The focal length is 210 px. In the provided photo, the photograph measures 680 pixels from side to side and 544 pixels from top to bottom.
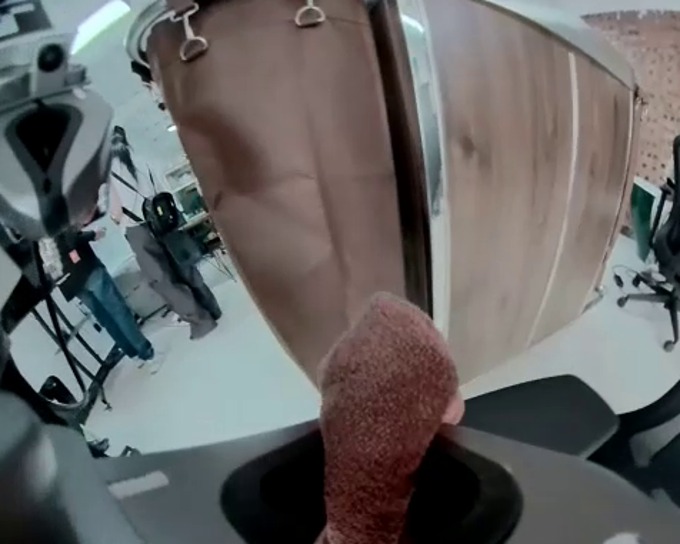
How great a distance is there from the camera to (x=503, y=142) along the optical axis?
0.802 feet

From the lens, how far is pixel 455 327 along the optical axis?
39.0 centimetres

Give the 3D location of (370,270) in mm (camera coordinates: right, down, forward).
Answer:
(49, -3, 344)

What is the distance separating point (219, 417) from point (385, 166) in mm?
1366

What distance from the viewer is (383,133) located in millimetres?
257

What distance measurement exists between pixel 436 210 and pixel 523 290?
339 millimetres

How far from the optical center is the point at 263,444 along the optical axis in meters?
0.064

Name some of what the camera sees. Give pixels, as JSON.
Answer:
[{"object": "thick roll", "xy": [382, 429]}]

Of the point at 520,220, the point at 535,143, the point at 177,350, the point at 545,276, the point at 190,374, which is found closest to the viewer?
the point at 535,143

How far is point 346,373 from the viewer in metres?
0.081

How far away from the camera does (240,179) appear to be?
0.812 feet

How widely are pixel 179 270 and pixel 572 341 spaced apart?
2425 millimetres

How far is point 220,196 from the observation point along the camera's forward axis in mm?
251

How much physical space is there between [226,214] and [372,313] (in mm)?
250

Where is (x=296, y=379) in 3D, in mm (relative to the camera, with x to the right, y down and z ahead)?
(-247, 561, 1063)

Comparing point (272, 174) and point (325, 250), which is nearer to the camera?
point (272, 174)

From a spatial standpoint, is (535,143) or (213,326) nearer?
(535,143)

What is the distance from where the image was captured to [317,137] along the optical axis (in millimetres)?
243
